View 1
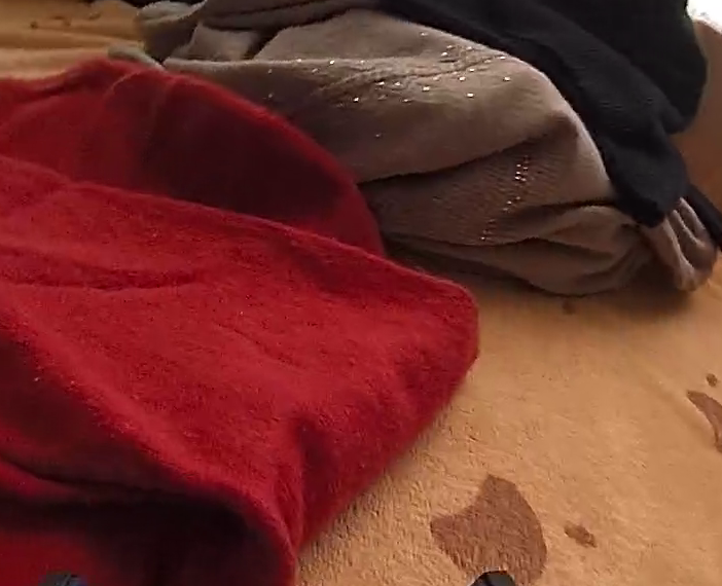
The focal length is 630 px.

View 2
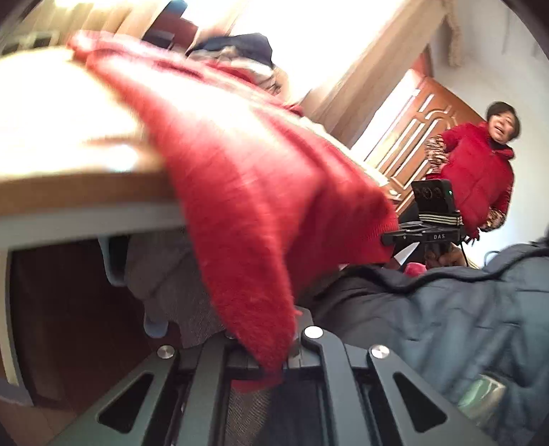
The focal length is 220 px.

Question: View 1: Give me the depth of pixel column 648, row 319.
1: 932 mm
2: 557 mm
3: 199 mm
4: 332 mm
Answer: 4: 332 mm

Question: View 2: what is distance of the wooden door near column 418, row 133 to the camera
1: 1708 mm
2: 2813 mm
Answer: 1: 1708 mm

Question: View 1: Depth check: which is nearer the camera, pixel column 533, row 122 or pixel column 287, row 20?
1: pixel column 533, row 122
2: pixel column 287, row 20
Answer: 1: pixel column 533, row 122

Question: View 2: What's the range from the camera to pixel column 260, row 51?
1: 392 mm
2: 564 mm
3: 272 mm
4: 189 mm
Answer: 2: 564 mm

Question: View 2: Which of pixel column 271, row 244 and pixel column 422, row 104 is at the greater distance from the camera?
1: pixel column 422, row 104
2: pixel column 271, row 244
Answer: 1: pixel column 422, row 104

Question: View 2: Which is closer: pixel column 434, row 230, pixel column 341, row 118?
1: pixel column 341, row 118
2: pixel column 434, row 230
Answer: 2: pixel column 434, row 230

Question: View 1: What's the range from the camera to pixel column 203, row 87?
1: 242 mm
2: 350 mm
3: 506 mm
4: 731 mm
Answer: 1: 242 mm

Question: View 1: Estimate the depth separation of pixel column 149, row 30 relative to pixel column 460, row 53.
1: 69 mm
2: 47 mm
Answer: 2: 47 mm

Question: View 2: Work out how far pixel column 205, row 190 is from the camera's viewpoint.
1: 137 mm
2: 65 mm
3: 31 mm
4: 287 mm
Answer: 2: 65 mm

